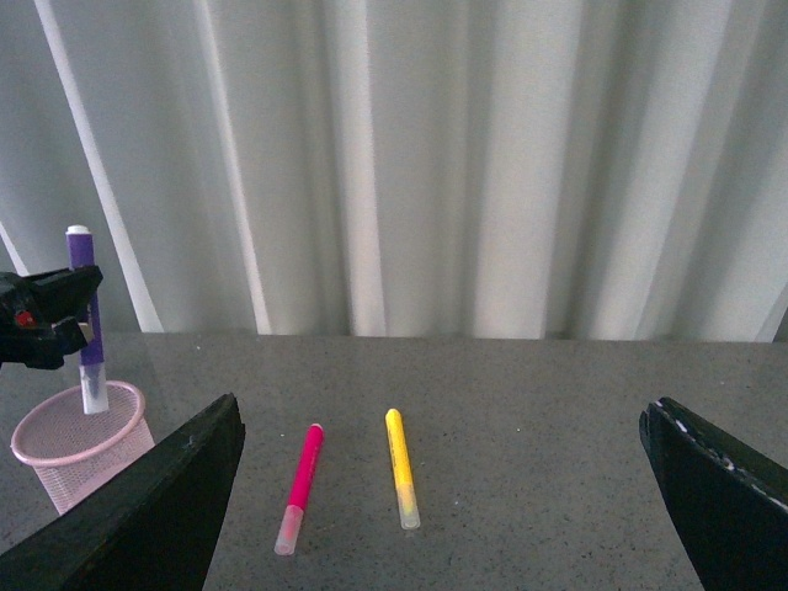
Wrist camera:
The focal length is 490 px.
Prompt: What 3D move, in the hand's own frame, puts the fingertips on the pink pen?
Response: The fingertips need to go 3.6 inches left, 11.2 inches down and 8.3 inches forward.

Prompt: Relative move from jaws to the pink cup?
Response: The fingertips need to go 9.0 inches left, 7.7 inches down and 5.9 inches forward.

Prompt: wrist cam says up or down from the gripper's centerline for the yellow marker?
Response: Down, toward the yellow marker.

Prompt: How far ahead of the fingertips is the yellow marker, measured along the gripper's pointing direction?
Response: 9.1 inches more.

